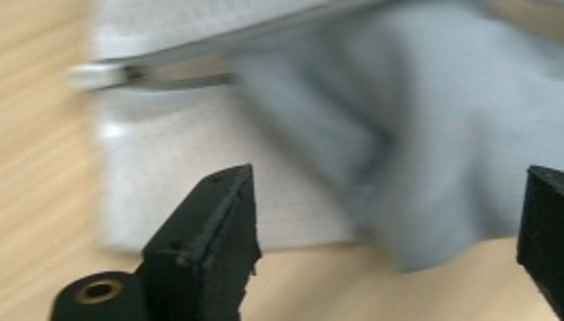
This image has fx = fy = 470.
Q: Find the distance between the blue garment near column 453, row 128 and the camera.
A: 5.7in, roughly.
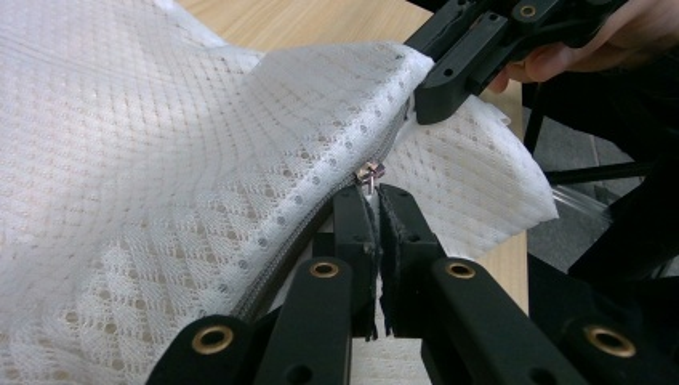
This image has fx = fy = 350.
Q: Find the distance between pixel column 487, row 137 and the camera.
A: 5.5in, roughly.
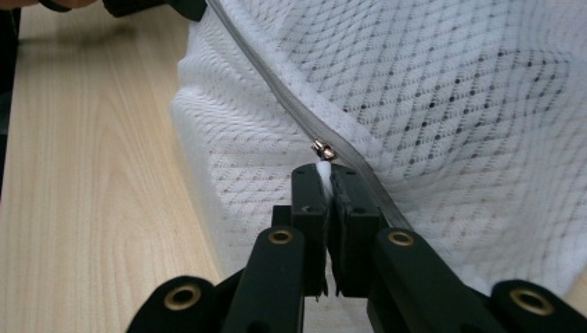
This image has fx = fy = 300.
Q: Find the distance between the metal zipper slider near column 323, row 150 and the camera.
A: 4.5in, roughly.
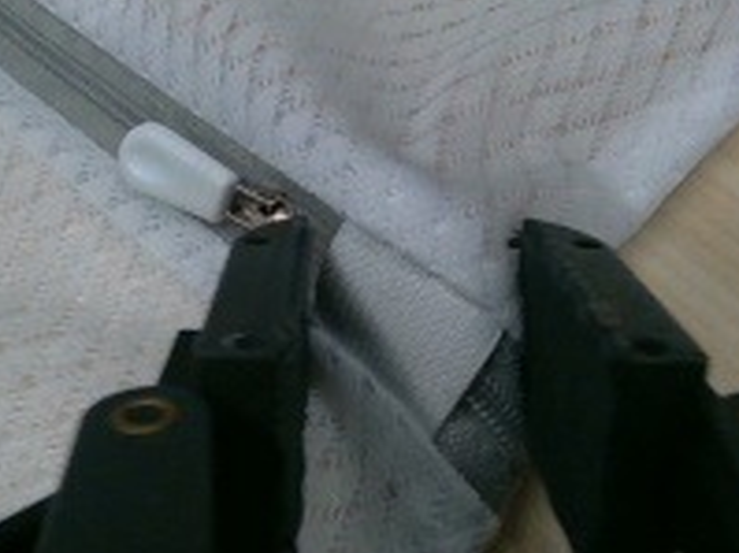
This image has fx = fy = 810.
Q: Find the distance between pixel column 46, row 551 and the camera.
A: 2.1in, roughly.
